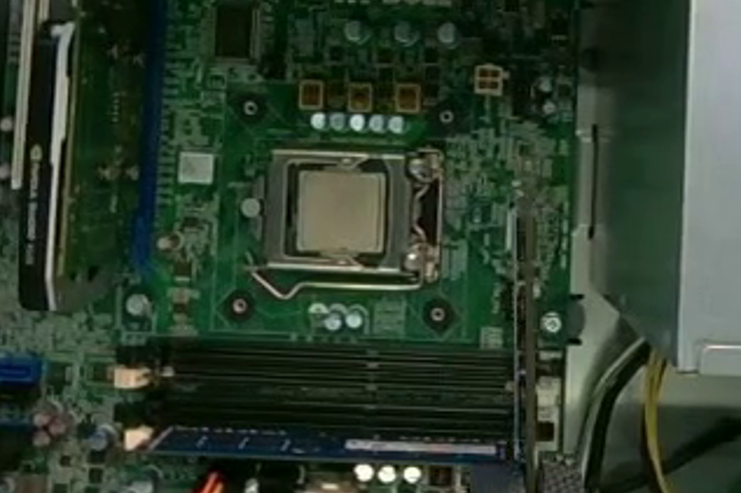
The true width of the cpu socket is two inches.
The camera's distance to the cpu socket comes out to fourteen inches.
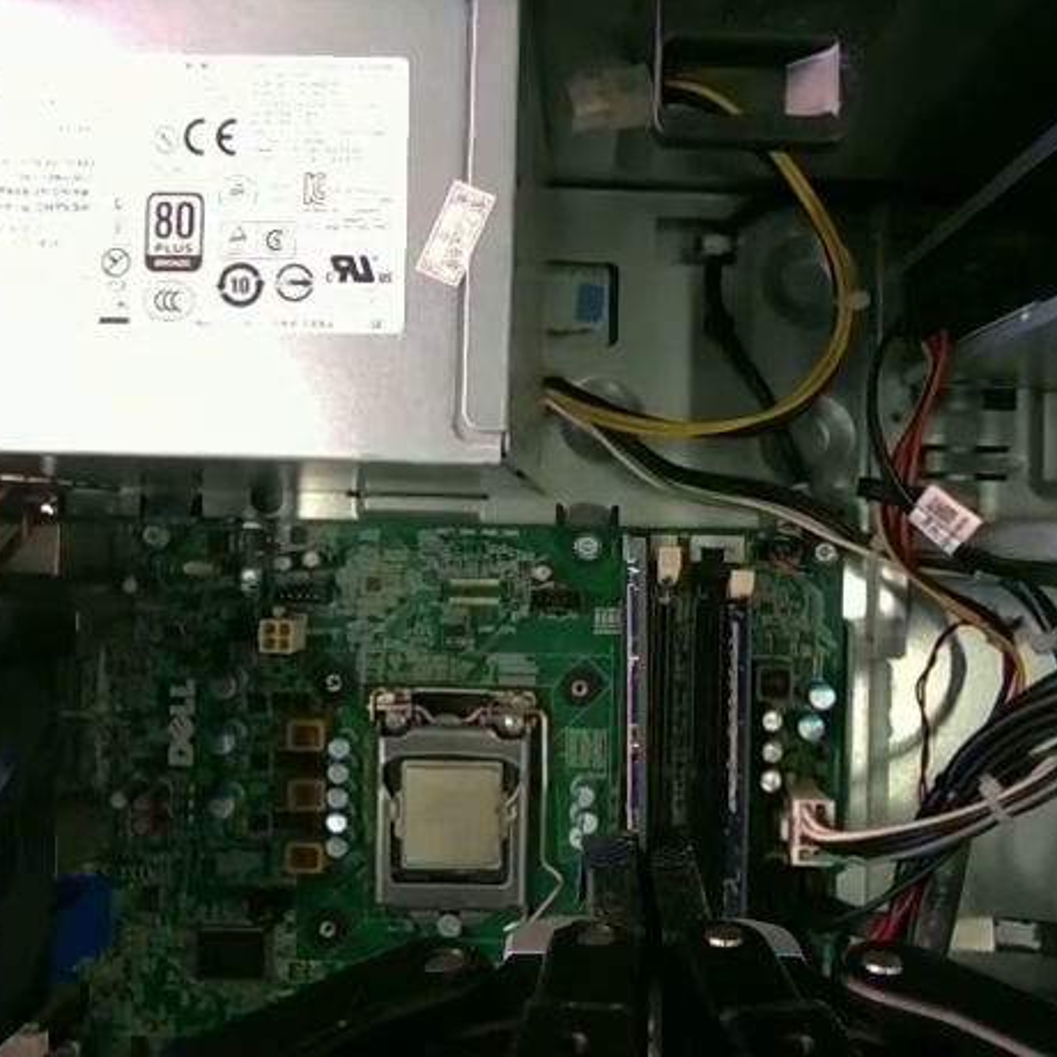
The camera's distance to the CPU socket comes out to eleven inches.
